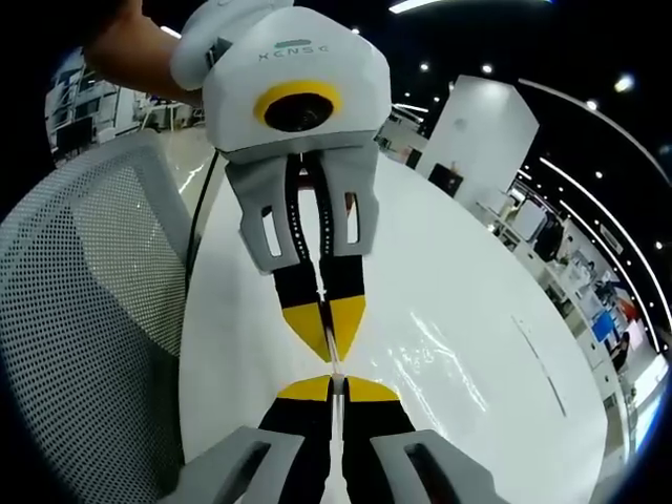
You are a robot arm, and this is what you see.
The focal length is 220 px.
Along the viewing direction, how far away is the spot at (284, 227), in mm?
Roughly 118 millimeters.
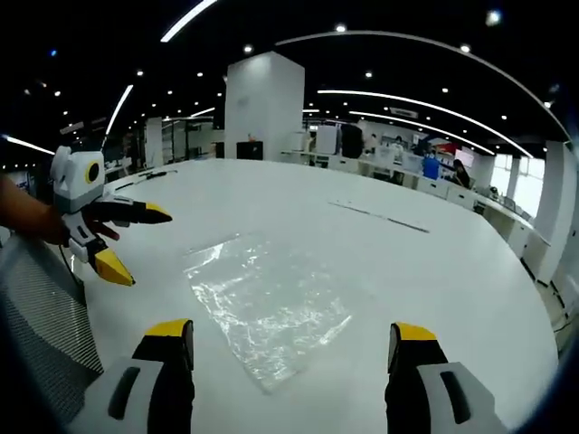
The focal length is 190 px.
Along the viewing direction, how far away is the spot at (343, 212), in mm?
Roughly 472 millimeters.
